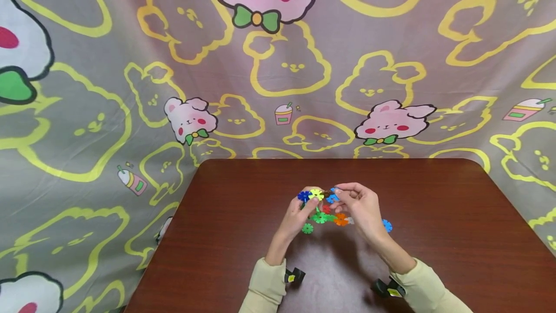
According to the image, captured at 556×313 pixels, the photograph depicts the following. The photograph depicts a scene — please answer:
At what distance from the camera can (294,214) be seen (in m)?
0.413

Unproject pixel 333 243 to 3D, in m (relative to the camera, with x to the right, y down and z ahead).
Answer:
(0.150, 0.260, 0.554)

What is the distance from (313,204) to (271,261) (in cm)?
15.6

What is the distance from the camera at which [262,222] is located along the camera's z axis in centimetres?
62.9

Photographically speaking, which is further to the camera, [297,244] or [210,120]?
[210,120]

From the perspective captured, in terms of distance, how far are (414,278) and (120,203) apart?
1.847 feet

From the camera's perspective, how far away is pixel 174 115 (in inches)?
24.92

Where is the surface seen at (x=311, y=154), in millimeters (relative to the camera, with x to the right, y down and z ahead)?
(124, -9, 774)

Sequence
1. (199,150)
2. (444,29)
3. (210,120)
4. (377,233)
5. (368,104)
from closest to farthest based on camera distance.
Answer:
(377,233) → (444,29) → (368,104) → (210,120) → (199,150)

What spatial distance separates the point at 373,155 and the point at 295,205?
444mm

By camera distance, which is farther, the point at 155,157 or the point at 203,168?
the point at 203,168

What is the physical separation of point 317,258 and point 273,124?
0.439 metres

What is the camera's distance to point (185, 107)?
0.645 meters

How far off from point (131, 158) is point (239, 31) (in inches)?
15.35

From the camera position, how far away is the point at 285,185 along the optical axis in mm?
734

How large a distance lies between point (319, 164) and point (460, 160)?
1.560ft

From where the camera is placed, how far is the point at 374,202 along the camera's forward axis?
1.264ft

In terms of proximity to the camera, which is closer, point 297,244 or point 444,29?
point 444,29

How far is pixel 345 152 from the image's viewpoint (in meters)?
0.735

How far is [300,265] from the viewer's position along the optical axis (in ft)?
1.711

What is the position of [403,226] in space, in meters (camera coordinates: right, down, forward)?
(0.339, 0.210, 0.555)

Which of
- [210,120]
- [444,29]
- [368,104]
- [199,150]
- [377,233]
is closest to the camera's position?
[377,233]

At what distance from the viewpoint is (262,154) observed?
2.623 feet
